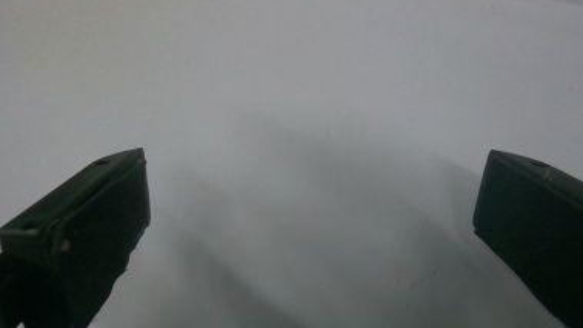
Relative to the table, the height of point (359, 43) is 0cm.
